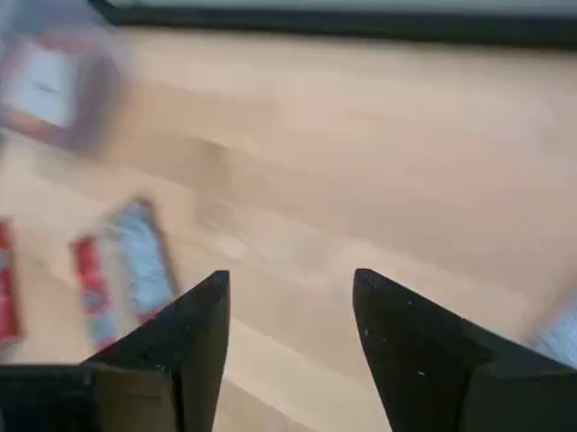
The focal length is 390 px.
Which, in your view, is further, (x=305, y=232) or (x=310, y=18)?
(x=310, y=18)

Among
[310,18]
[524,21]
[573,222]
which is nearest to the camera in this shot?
[573,222]

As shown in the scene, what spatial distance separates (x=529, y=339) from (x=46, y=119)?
0.431 metres

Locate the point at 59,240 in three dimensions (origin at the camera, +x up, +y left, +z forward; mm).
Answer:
(-28, 258, 414)

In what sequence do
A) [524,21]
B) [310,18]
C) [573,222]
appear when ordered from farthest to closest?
1. [310,18]
2. [524,21]
3. [573,222]

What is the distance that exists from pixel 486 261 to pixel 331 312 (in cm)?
10.8

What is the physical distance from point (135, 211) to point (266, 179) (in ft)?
0.449

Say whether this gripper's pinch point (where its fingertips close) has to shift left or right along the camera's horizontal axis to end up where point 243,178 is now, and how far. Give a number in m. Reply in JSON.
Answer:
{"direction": "left", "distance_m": 0.041}

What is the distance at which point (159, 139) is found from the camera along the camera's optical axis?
390mm

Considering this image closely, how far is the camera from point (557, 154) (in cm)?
26.0

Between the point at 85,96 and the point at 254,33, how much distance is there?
0.619 ft

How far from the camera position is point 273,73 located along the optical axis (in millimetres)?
354

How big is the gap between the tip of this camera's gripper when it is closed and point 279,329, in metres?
0.203

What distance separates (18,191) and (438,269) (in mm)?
486

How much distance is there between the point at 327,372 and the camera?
0.280 m

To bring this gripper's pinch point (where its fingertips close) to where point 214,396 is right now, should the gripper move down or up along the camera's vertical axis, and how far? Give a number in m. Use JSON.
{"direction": "down", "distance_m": 0.021}

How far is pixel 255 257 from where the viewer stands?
1.054ft

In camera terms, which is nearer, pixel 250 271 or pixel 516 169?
pixel 516 169

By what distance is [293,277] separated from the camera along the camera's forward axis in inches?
12.03

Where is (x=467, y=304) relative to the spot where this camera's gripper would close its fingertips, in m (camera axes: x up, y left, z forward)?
(-0.037, -0.113, 0.150)

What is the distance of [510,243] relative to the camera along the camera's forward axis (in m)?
0.258

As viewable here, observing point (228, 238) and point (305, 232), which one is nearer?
point (305, 232)

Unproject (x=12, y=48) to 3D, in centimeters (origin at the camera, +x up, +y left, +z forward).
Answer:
(14.3, 23.5, 30.9)

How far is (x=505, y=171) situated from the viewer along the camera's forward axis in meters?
0.268

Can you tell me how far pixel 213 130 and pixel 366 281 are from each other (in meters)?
0.298

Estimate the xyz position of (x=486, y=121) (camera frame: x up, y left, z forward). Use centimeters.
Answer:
(6.5, -13.5, 27.9)

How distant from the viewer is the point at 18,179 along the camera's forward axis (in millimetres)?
466
